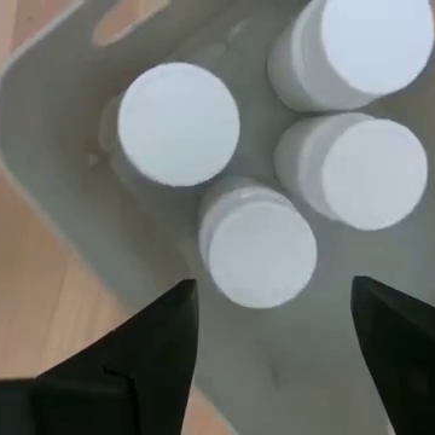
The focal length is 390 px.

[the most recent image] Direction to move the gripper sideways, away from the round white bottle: left.
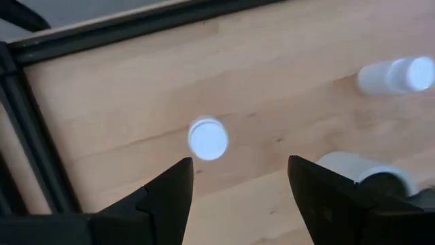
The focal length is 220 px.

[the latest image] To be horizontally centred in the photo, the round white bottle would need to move left.
